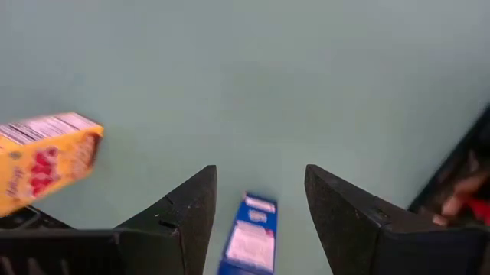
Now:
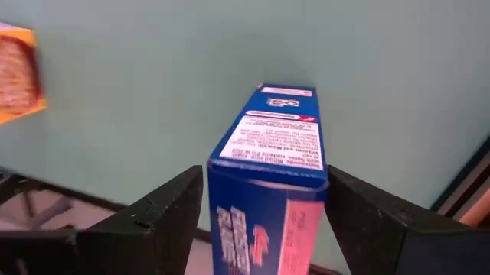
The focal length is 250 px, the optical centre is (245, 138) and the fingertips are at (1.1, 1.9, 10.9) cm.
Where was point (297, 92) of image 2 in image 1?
[266, 205]
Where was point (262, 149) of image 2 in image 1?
[246, 254]
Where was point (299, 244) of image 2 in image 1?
out of view
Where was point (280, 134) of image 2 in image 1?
[255, 244]
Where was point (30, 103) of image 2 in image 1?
[84, 171]
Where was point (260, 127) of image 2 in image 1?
[245, 238]
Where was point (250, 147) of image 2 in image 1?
[240, 252]
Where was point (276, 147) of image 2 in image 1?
[252, 253]
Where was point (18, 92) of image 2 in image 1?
[81, 164]
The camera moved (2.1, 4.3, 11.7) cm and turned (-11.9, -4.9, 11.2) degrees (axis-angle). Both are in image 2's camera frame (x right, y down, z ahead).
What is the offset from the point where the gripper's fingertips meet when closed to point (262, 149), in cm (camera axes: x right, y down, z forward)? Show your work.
Same point in image 1: (246, 254)
Lens distortion: small
Without the rotation = (246, 254) rotated by (11.9, 4.9, -11.2) degrees = (283, 192)
Disparity in y = 192 - 149 = 43 px
Pixels from centre = 192 - 138 = 54 px
Depth = (focal length * move down - pixels from centre * move ahead) / disparity = (250 * 4.3 - 54 * 11.7) / 43 = (1075 - 631.8) / 43 = 443.2 / 43 = 10.3 cm
Right of the camera = (x - centre x) * depth / focal length = (262 - 245) * 10.3 / 250 = 0.7 cm
Down from the camera = (y - centre y) * depth / focal length = (149 - 138) * 10.3 / 250 = 0.5 cm
From the fingertips = (right, down, depth) - fingertips = (0.7, 0.5, 10.3) - (1.1, 1.9, 10.9) = (-0.4, -1.4, -0.6) cm
Between the fingers? maybe
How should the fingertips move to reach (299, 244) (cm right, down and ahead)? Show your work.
Same point in image 1: out of view, so can't triangulate
Estimated depth: about 9.3 cm
Right of the camera = (x - centre x) * depth / focal length = (299 - 245) * 9.3 / 250 = 2.0 cm
Down from the camera = (y - centre y) * depth / focal length = (244 - 138) * 9.3 / 250 = 3.9 cm
From the fingertips = (right, down, depth) - fingertips = (2.0, 3.9, 9.3) - (1.1, 1.9, 10.9) = (0.9, 2.0, -1.6) cm
Between the fingers? maybe
